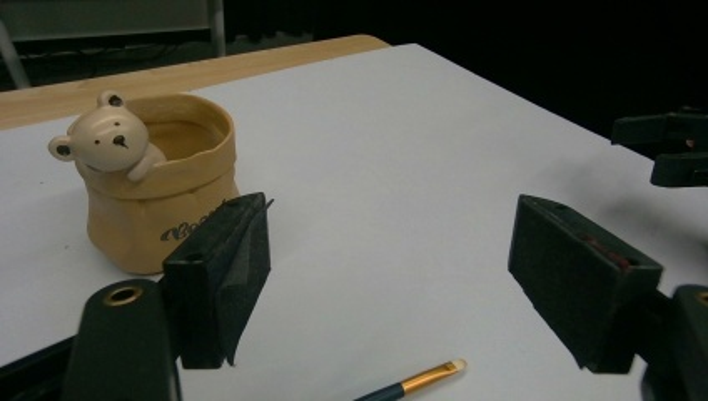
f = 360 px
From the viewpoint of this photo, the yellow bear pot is 17 centimetres away.
